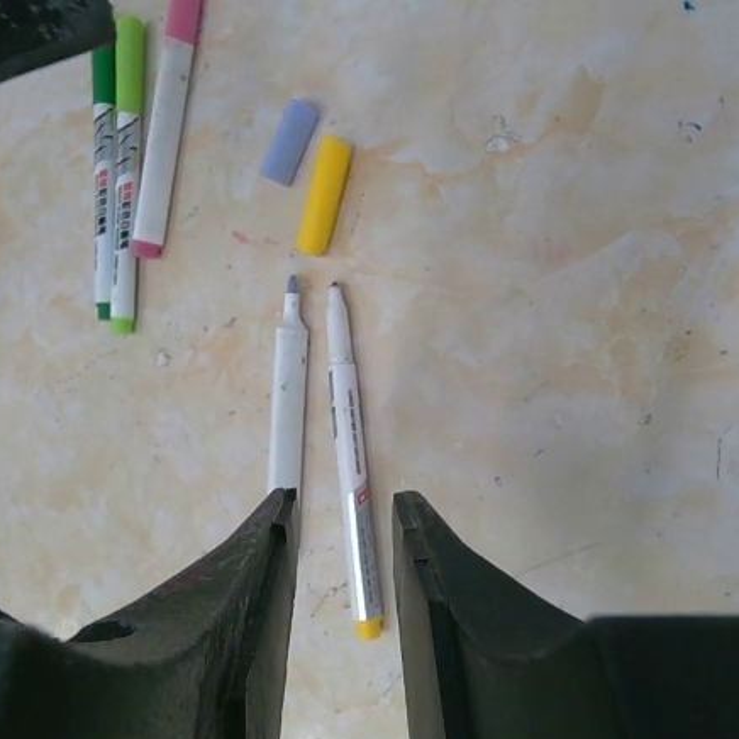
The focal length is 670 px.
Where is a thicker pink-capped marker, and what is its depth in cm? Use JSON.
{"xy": [163, 161], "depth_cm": 29.0}
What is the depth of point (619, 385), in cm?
19.9
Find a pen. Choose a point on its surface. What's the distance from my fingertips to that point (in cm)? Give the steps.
Where the fingertips would meet: at (347, 502), depth ≈ 14.9 cm
Pen: at (366, 597), depth ≈ 23.7 cm
Ahead = object depth - fingertip depth = 23.7 - 14.9 = 8.8 cm
Right of the fingertips ≈ 0.5 cm
Down from the fingertips ≈ 4.6 cm
Straight-line distance = √(ahead² + right² + down²) = √(8.8² + 0.5² + 4.6²) = 9.9 cm
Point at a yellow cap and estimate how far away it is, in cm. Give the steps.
Location: (333, 161)
Edges: (311, 253), (338, 140)
Span in pixels = √((338 - 311)² + (253 - 140)²) = 116 px
Actual span ≈ 4.1 cm
Distance from the camera = focal length × actual span / span in pixels = 670 × 4.1 / 116 = 23.7 cm
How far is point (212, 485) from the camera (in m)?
0.286
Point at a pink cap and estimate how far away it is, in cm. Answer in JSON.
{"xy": [185, 29], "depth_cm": 28.1}
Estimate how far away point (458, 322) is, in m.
0.226
